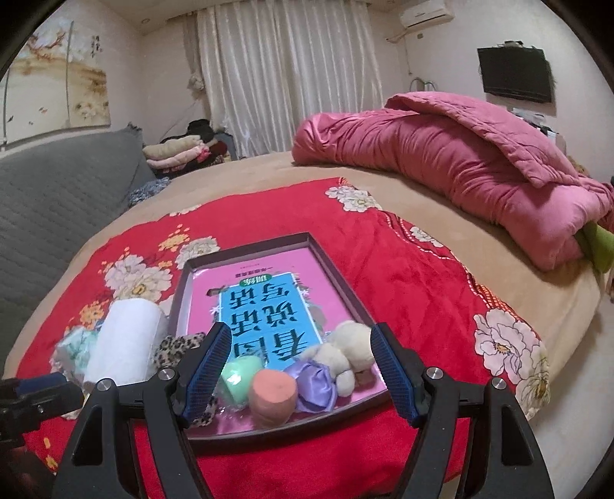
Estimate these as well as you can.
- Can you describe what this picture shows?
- A bedroom seen from my gripper, with a shallow box of small items and a white roll on a red floral cover, a bunched-up pink quilt behind, and curtains and a wall-mounted screen in the background.
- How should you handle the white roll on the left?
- Grip it gently so it isn't crushed.
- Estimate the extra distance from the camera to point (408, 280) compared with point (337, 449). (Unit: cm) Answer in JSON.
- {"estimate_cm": 16.8}
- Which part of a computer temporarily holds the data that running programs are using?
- RAM, its main memory
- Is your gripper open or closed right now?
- My gripper is open, with its fingers spread apart.
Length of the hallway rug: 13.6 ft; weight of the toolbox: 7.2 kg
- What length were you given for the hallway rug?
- 13.6 ft
